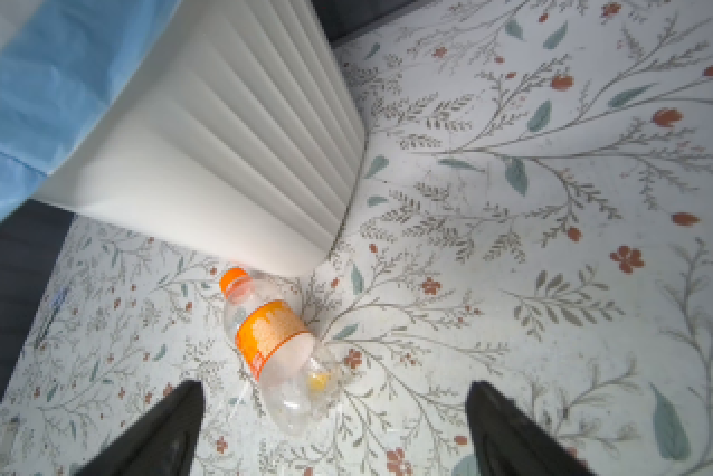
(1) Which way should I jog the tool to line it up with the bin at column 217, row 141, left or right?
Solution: left
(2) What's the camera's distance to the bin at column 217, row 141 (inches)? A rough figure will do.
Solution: around 6 inches
